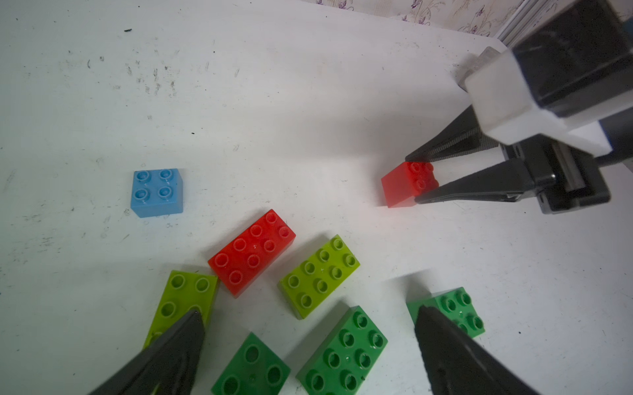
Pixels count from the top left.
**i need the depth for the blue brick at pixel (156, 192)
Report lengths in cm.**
Looks like 17.7 centimetres.

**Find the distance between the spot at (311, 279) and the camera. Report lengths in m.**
I'd estimate 0.175 metres.

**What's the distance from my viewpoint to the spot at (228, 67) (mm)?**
Its depth is about 296 millimetres.

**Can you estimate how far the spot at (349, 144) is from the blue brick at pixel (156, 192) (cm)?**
It's about 20.9 centimetres.

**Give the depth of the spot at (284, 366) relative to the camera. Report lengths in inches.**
Maybe 5.1 inches.

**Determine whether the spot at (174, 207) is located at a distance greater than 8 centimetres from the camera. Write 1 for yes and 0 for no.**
1

